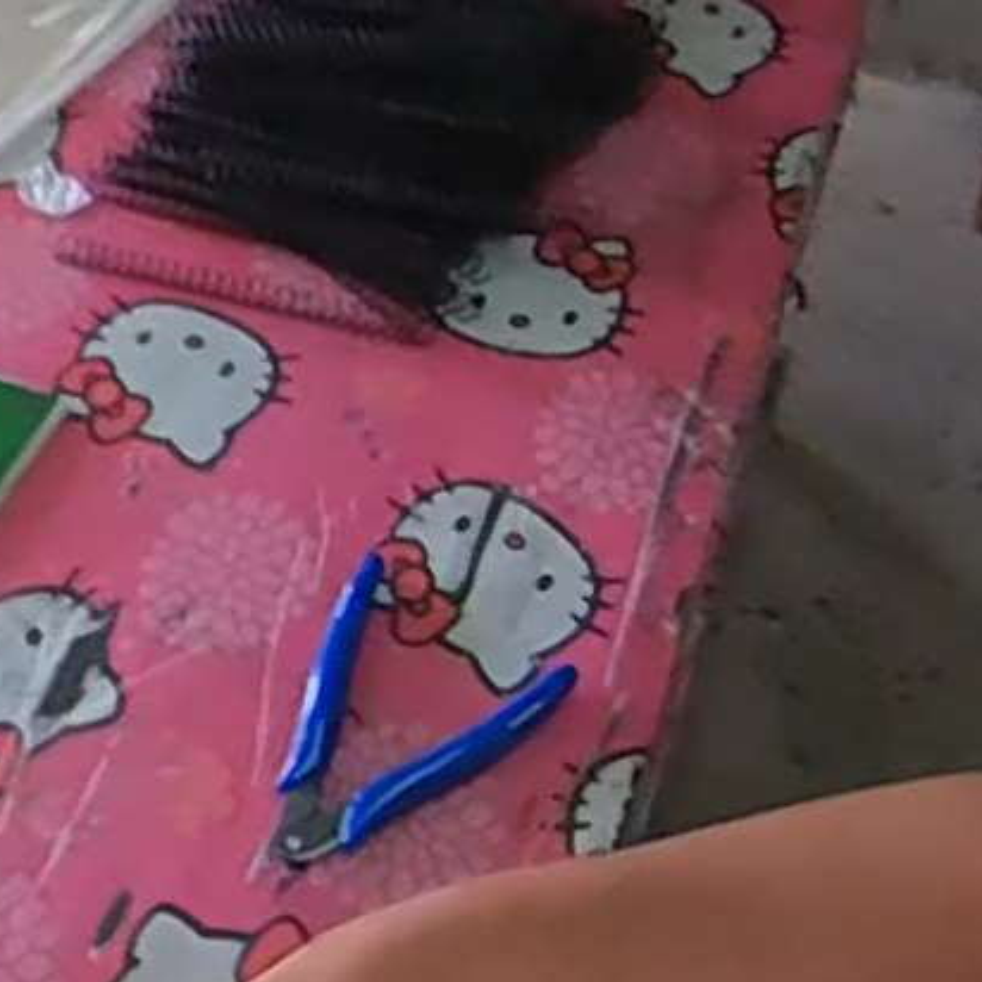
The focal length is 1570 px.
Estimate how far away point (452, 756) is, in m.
0.513
